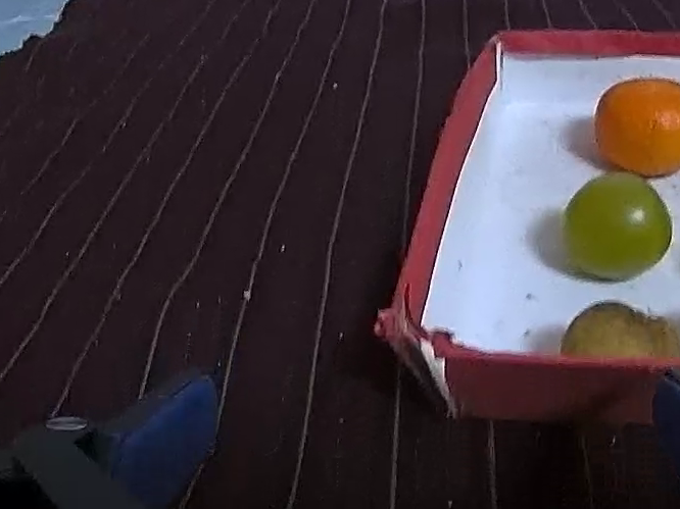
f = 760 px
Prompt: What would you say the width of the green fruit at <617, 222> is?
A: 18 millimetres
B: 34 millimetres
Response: B

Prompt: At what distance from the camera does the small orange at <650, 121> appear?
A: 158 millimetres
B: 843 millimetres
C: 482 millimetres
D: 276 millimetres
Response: D

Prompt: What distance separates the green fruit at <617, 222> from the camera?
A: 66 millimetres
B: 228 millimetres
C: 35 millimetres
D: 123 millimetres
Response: B

